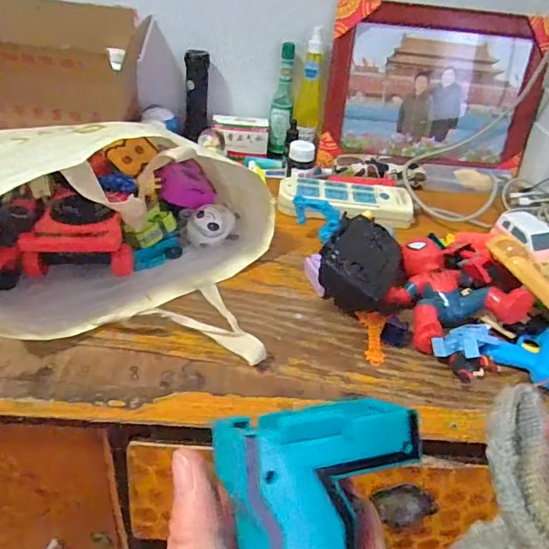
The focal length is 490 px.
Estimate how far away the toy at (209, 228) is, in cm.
65.1
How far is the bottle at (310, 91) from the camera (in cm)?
83.6
